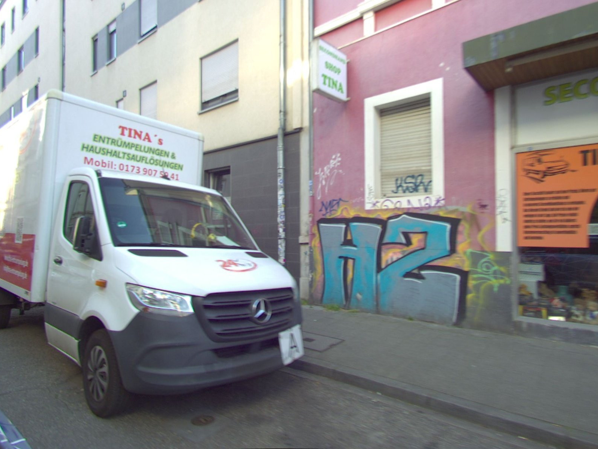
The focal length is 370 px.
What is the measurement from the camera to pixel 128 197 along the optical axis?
464cm

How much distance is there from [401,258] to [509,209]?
5.26ft

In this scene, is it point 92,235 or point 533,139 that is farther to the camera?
point 533,139

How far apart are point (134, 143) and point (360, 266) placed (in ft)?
12.9

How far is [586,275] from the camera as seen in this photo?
21.4 feet

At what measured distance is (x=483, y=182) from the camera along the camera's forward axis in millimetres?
5191

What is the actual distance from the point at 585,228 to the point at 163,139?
214 inches

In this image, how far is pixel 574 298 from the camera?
4.92 m

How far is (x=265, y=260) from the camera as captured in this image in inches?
152

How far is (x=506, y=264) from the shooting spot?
16.3 ft

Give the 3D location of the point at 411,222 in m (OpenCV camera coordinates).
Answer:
(1.72, -0.03, 5.80)

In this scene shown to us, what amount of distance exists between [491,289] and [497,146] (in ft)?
6.04

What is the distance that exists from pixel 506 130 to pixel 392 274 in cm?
253

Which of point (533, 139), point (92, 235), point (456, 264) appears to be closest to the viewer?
point (92, 235)

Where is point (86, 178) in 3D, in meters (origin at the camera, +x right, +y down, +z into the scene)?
(-2.17, -0.45, 3.72)

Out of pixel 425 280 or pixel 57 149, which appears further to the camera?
pixel 425 280

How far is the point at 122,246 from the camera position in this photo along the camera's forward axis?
3162 millimetres

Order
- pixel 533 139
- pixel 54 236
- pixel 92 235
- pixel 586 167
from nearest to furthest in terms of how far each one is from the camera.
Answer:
pixel 92 235 < pixel 54 236 < pixel 586 167 < pixel 533 139

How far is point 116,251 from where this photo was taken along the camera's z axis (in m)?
3.08

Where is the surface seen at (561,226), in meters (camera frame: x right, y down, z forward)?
(3.17, 0.02, 4.65)

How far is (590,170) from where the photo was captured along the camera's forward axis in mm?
4543

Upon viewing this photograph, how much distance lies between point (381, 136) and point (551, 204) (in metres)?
2.66

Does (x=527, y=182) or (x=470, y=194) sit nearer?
(x=527, y=182)
